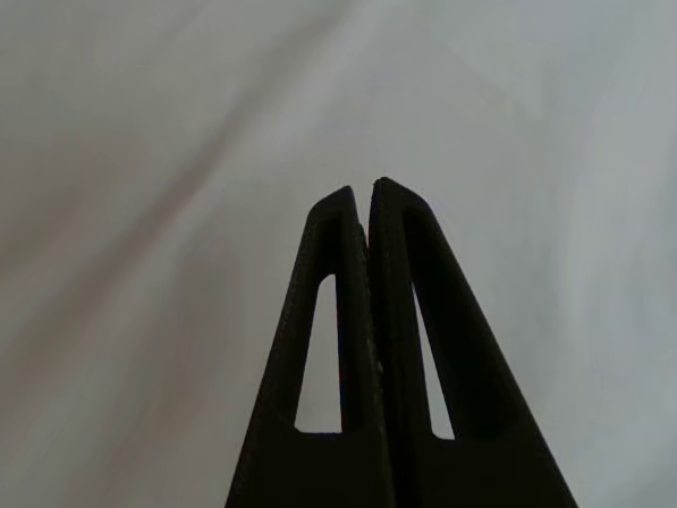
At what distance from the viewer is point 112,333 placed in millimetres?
182

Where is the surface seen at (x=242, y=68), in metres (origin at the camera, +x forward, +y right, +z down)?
(0.169, -0.022, -0.043)

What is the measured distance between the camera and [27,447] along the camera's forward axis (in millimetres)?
193

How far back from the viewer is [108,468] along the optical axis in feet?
0.638

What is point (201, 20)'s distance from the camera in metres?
0.168

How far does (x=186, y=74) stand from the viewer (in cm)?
16.9

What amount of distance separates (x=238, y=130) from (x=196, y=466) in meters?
0.090

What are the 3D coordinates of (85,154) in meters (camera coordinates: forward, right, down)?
(0.171, -0.060, -0.023)

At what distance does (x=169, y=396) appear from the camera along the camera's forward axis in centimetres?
18.8

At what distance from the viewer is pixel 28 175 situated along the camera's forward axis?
17.3 centimetres

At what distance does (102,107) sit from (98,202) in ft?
0.074

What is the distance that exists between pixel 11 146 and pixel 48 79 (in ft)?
0.061

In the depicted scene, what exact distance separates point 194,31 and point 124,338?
0.077m

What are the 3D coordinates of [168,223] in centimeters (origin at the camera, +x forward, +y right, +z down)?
(17.4, -4.0, -0.7)

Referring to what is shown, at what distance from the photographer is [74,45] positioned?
16.7 centimetres

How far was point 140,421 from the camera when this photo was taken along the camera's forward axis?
0.623 feet
